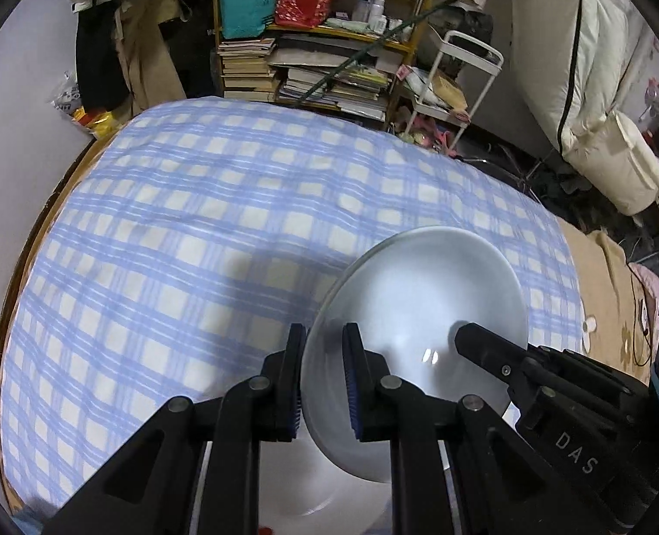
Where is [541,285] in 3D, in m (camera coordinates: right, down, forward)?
(0.316, 0.028, 0.306)

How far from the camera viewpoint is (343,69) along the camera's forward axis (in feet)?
2.456

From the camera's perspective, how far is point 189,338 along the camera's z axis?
0.724 ft

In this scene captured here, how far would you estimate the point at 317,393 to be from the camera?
103mm

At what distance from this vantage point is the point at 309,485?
182mm

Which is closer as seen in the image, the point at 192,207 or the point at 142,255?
the point at 142,255

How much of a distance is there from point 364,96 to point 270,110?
679 mm

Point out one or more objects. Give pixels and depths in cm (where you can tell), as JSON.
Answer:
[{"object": "white wire cart", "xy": [454, 84]}, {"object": "blue-and-cream checked sheet", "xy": [176, 250], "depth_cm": 24.5}, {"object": "white plate", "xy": [294, 492], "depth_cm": 17.8}]

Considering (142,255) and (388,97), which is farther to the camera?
(388,97)

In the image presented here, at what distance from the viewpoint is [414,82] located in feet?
2.158

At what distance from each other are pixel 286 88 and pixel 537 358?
41.68 inches

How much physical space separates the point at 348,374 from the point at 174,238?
24.3 cm

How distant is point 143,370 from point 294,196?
0.812ft

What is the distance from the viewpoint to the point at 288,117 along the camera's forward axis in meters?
0.363

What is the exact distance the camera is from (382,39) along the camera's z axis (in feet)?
1.908

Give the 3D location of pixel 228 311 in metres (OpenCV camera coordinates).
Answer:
(-0.094, 0.041, 0.236)

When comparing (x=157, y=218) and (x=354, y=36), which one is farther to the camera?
(x=354, y=36)

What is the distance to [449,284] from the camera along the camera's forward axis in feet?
0.440
